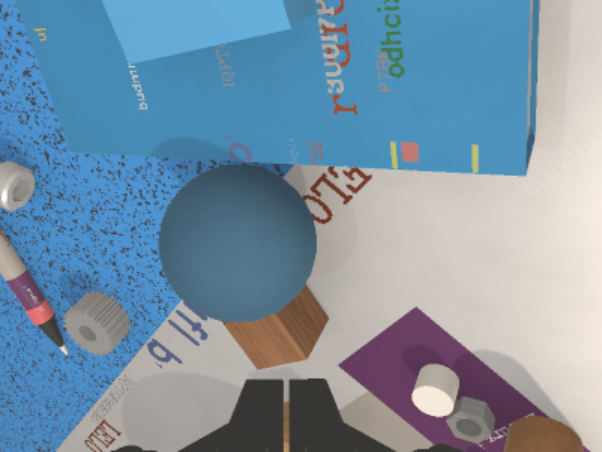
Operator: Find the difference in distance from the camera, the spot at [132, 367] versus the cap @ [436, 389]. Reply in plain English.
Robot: My estimate is 4.7 inches.
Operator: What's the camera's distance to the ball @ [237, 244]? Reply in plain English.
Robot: It's about 9.6 inches away.
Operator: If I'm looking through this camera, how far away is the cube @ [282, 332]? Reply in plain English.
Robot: 11.8 inches, roughly.
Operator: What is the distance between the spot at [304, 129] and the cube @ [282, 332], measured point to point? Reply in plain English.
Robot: It's about 4.1 inches.
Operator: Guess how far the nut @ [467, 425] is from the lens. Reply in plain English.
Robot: Roughly 12.9 inches.
